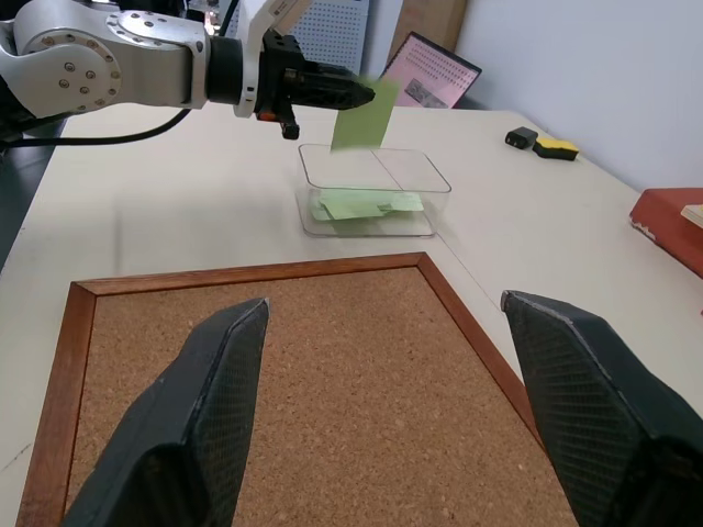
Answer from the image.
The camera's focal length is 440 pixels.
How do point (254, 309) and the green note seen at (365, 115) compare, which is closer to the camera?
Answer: point (254, 309)
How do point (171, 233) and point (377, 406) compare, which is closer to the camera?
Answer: point (377, 406)
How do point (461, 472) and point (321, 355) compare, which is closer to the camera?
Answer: point (461, 472)
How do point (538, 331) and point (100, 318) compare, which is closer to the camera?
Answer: point (538, 331)
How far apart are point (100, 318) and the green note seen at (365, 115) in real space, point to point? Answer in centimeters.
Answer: 29.2cm
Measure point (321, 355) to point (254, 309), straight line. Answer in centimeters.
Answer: 23.2cm
